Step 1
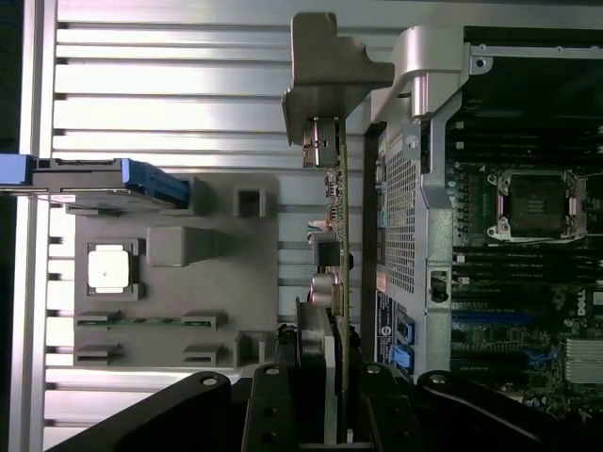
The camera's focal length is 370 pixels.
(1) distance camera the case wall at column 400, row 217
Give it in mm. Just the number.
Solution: 298
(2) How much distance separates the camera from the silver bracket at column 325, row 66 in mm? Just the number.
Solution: 105
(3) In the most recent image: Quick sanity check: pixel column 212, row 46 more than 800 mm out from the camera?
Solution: No
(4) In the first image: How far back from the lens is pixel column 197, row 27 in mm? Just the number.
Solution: 409
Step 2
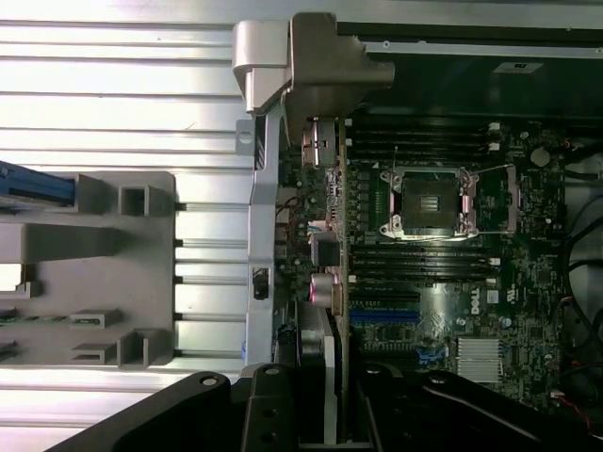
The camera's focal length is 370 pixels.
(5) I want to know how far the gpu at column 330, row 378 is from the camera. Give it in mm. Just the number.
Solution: 118
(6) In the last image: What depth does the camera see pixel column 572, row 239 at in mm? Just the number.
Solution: 365
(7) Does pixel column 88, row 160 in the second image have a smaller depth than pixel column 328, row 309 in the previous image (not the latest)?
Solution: No
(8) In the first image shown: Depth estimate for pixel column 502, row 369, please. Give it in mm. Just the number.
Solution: 379
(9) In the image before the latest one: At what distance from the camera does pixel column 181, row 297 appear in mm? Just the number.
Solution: 395
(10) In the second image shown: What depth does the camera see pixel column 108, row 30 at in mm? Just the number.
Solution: 408
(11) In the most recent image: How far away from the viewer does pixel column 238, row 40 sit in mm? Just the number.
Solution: 240
